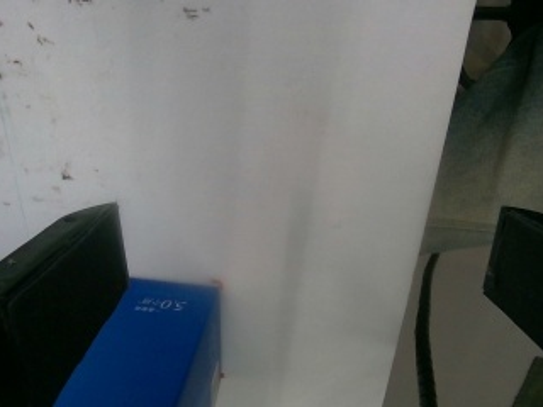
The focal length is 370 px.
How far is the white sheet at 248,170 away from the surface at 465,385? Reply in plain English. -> The distance is about 1.294 meters.
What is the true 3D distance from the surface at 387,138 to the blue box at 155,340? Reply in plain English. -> Estimated: 0.193 meters.
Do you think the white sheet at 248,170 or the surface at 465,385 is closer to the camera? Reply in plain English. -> I'd say the white sheet at 248,170.
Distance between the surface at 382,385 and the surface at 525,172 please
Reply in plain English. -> Estimated: 0.245 meters.
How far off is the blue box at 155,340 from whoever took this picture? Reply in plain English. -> The camera is 0.228 meters from the blue box at 155,340.
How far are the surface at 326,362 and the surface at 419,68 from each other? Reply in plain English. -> They're about 0.231 meters apart.
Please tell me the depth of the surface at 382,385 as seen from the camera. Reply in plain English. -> It's roughly 0.307 meters from the lens.
